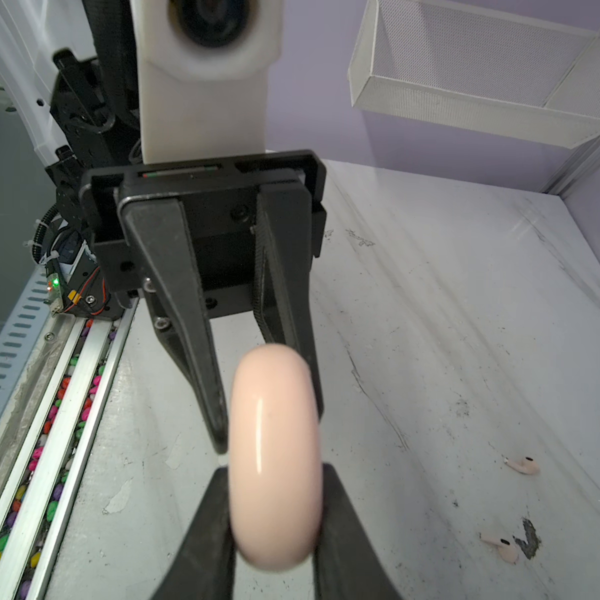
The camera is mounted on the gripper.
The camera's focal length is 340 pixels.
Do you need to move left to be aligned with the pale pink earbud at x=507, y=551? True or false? False
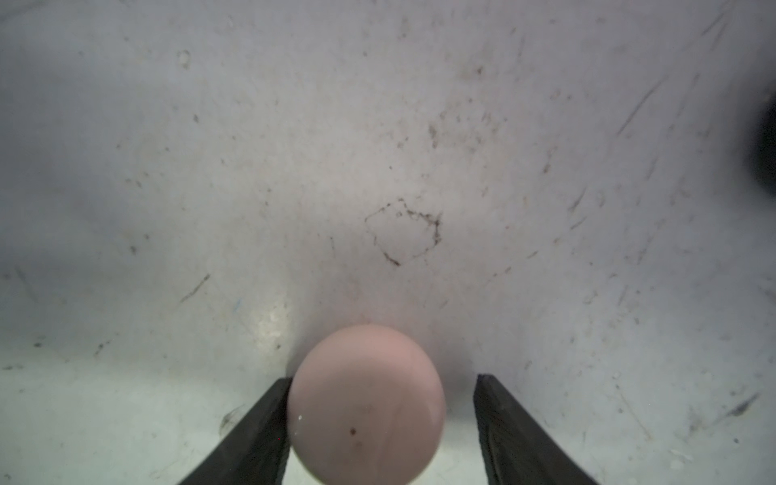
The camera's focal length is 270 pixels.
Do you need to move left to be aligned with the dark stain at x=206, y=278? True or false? True
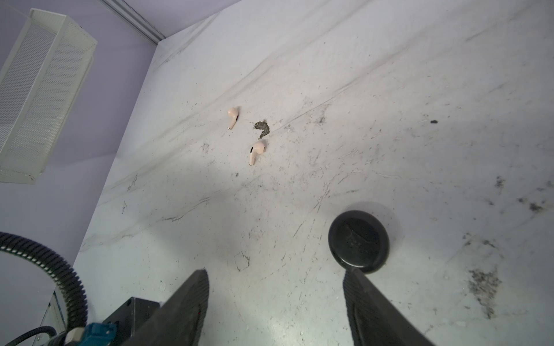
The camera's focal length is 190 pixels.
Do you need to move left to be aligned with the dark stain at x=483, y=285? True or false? False
